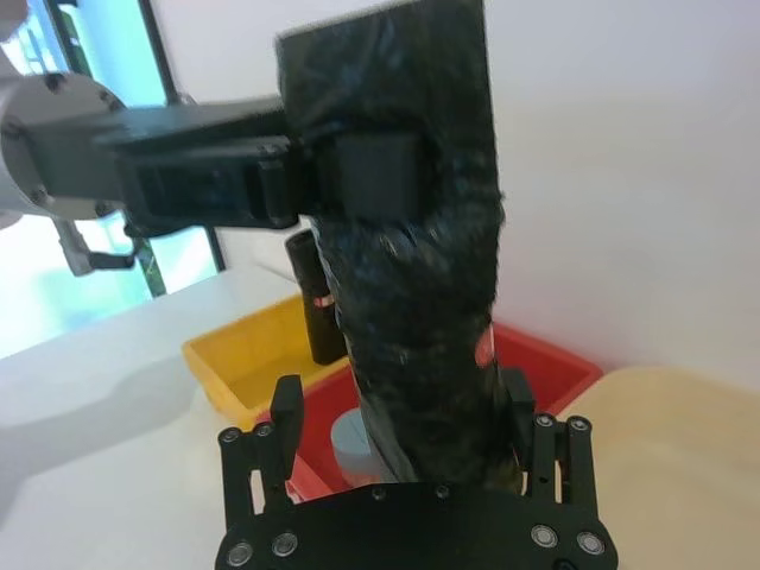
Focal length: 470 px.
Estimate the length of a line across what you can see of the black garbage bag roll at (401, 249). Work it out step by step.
Real size ~ 4.8 cm
Edges: (322, 257), (497, 240)
Apparent size = sqrt((497 - 322)**2 + (257 - 240)**2) = 176 px
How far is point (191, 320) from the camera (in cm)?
71.7
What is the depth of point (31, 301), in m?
1.575
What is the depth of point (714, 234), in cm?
31.5
